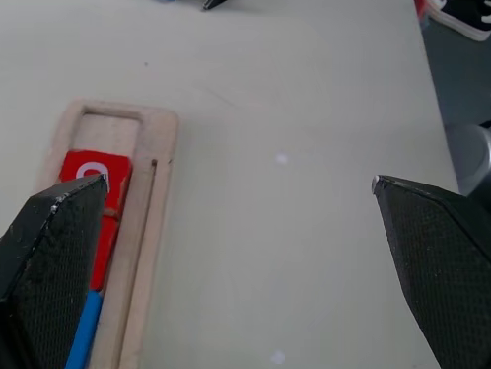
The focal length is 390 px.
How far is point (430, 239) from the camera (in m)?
0.077
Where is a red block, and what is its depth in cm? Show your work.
Location: (108, 223)
Endpoints: (97, 291), (111, 218)
Apparent size = √((111 - 97)² + (291 - 218)²) = 74 px
Physical size ≈ 3.1 cm
Depth = focal length × physical size / apparent size = 390 × 3.1 / 74 = 16.3 cm
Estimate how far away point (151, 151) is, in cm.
19.7
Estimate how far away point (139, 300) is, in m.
0.161
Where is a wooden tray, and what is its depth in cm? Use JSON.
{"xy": [139, 133], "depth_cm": 20.2}
